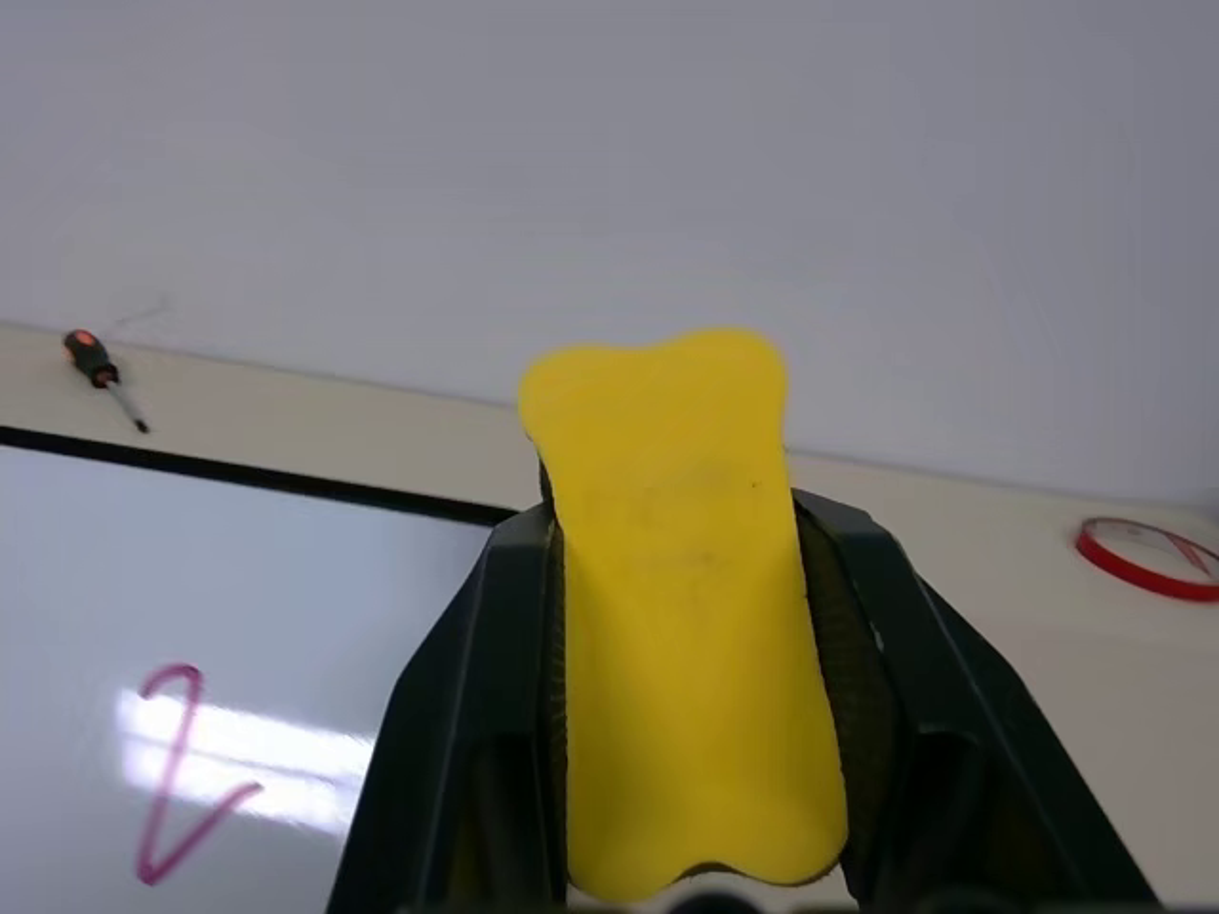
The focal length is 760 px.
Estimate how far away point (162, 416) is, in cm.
50.2
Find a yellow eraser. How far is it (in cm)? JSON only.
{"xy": [682, 610], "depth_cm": 8.6}
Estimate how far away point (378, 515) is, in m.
0.159
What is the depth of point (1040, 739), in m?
0.063
